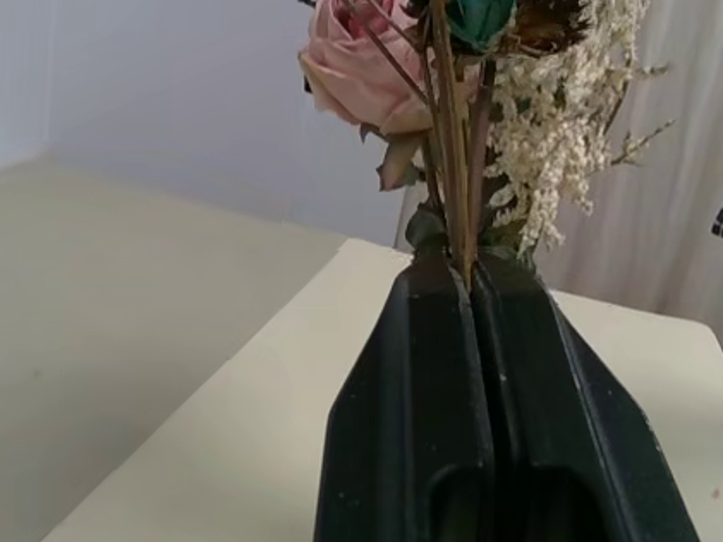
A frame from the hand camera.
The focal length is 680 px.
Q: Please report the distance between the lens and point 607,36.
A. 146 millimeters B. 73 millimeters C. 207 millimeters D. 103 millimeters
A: A.
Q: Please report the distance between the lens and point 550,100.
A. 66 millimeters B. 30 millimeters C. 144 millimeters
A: C.
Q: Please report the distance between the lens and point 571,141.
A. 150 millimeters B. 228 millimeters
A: A.
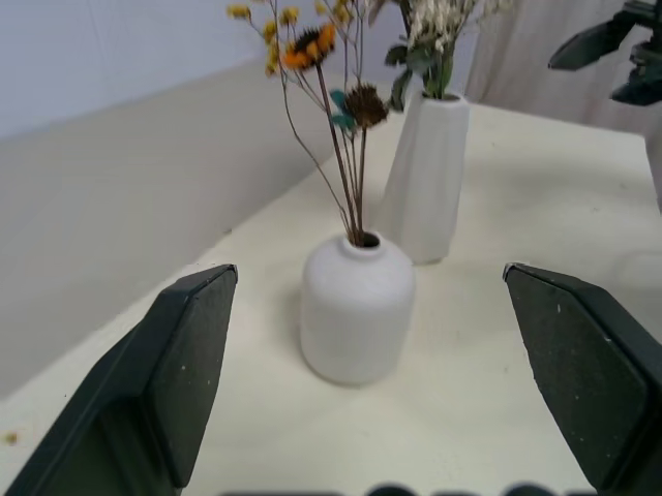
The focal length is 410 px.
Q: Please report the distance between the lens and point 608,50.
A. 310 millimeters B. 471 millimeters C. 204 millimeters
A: A.
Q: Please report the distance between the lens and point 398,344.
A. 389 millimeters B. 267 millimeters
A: B.
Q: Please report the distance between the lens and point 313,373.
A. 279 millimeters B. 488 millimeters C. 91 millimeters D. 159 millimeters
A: A.
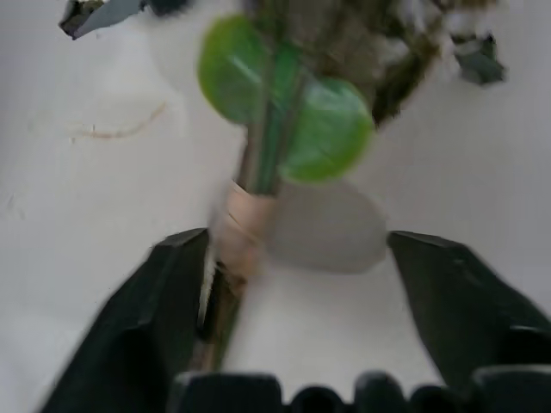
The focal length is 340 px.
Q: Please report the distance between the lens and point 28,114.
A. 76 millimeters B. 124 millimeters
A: B.
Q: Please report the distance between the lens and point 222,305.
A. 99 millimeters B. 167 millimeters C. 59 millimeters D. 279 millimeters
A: A.
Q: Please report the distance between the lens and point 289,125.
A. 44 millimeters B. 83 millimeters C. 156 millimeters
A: B.
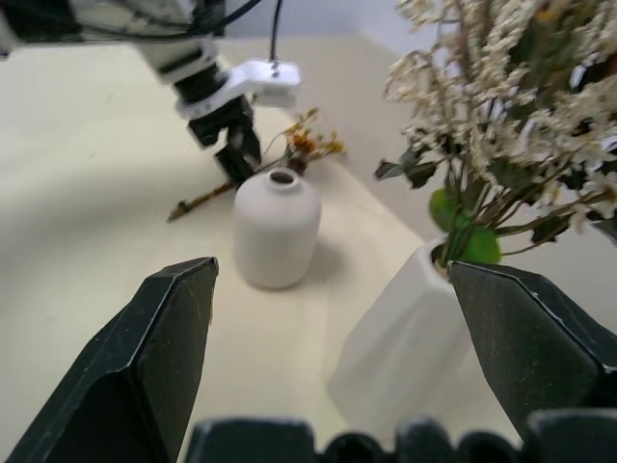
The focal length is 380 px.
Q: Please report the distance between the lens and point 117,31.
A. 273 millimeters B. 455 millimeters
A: A.
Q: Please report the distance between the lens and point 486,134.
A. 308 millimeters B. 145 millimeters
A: B.
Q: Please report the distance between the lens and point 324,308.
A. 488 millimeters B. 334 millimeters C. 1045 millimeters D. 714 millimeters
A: B.
